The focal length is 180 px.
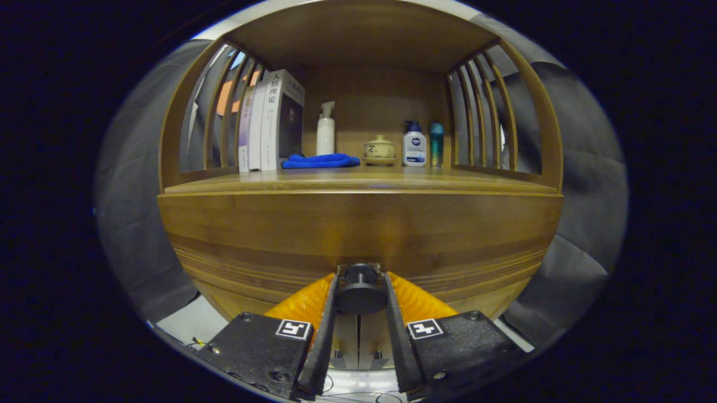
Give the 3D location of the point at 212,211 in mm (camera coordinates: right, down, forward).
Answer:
(-141, 7, 122)

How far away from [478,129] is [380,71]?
331mm

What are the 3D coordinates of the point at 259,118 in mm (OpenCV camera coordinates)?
(-207, -197, 272)

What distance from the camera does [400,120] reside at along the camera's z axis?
426mm

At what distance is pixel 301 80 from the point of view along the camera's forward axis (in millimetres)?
379

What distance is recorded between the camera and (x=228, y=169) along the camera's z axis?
27.3 centimetres

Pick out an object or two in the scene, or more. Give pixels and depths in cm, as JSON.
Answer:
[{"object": "saucer", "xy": [380, 162], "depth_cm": 38.8}, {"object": "wooden tabletop", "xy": [358, 182], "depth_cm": 12.5}, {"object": "pump bottle", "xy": [414, 145], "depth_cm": 41.3}, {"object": "white spray bottle", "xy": [325, 131], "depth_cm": 39.2}, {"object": "folded blue cloth", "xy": [320, 161], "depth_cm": 32.9}, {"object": "teal bottle", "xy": [436, 144], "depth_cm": 43.1}]

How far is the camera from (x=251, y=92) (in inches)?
9.86

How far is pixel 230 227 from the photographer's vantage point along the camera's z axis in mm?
127

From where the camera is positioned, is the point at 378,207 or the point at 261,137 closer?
the point at 378,207

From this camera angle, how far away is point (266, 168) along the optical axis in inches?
12.07

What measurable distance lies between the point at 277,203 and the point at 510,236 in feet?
0.714

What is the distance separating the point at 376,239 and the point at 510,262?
6.72 inches

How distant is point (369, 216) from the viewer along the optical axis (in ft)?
0.411

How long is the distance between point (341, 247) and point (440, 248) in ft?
0.261

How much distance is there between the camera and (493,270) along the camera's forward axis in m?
0.147

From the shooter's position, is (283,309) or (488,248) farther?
(488,248)

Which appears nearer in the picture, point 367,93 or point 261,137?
point 261,137
